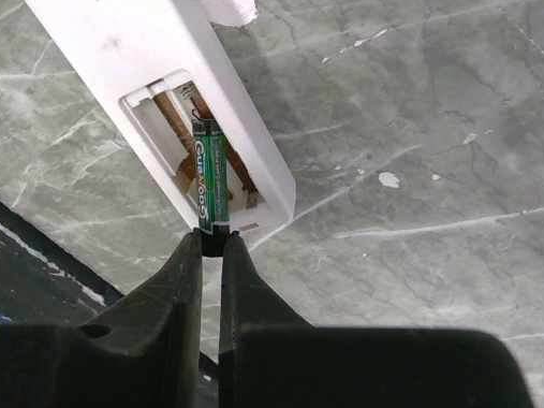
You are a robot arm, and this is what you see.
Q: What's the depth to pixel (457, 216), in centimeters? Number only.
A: 17.5
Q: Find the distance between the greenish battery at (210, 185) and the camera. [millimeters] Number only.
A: 137
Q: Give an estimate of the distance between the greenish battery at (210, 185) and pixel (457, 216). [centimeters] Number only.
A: 9.4
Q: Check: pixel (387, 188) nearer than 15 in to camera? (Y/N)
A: Y.
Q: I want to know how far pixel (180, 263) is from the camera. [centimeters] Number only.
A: 11.2
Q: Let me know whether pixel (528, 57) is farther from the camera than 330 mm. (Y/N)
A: N.
